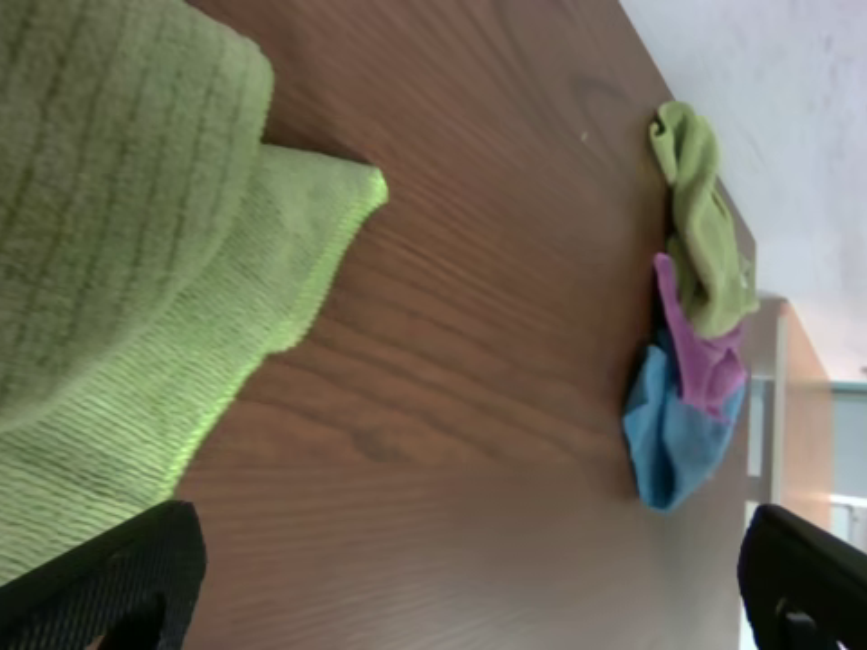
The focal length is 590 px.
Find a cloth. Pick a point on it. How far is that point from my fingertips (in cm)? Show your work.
Where the fingertips would meet: at (461, 533), depth ≈ 9.5 cm
Cloth: at (717, 273), depth ≈ 52.7 cm
Forward = object depth − fingertip depth = 52.7 − 9.5 = 43.2 cm
Right of the fingertips ≈ 22.6 cm
Down from the fingertips ≈ -8.1 cm
Straight-line distance = √(forward² + right² + down²) = √(43.2² + 22.6² + (-8.1)²) = 49.4 cm
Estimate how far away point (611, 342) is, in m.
0.44
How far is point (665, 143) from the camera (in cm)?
51.2
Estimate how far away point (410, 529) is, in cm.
25.5
